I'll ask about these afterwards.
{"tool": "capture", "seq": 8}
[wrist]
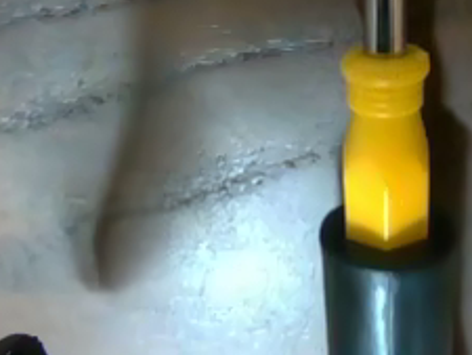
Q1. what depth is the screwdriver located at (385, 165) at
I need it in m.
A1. 0.079 metres

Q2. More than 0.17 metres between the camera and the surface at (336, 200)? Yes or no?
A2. no

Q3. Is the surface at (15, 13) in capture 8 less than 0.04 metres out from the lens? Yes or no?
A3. no

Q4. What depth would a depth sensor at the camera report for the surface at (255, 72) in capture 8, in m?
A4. 0.090 metres

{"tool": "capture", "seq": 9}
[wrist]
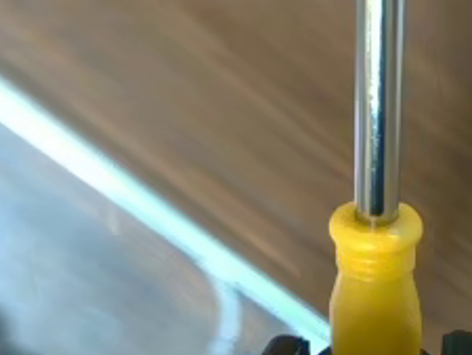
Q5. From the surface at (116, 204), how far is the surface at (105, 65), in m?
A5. 0.049 metres

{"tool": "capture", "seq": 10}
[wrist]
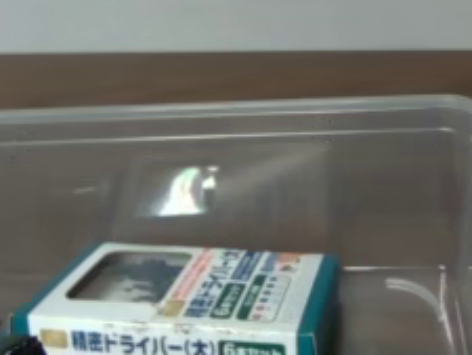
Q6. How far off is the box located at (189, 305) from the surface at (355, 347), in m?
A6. 0.080 metres

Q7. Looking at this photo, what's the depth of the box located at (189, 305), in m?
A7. 0.308 metres

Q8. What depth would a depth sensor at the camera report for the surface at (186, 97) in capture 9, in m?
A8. 0.253 metres

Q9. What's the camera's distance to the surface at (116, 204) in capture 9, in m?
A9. 0.255 metres

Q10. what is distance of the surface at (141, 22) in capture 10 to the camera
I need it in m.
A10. 0.648 metres

